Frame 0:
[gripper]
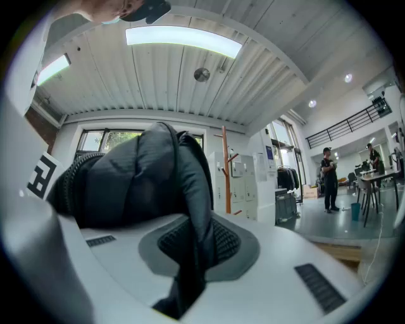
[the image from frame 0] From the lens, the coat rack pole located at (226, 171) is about 0.66 m away.
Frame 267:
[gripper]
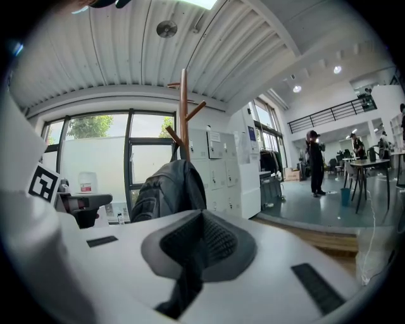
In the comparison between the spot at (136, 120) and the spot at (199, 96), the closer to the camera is the spot at (136, 120).
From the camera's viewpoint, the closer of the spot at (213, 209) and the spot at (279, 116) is the spot at (213, 209).
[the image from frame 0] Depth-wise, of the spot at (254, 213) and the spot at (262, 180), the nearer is the spot at (254, 213).
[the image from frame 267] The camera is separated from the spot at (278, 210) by 1.48 m.
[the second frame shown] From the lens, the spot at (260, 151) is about 2.87 m away.
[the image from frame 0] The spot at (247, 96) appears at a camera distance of 1.59 m.
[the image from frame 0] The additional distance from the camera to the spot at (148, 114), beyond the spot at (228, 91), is 0.28 m.
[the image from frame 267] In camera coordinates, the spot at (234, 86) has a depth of 1.64 m.
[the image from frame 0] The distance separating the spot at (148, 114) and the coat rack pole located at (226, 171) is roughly 2.09 m.
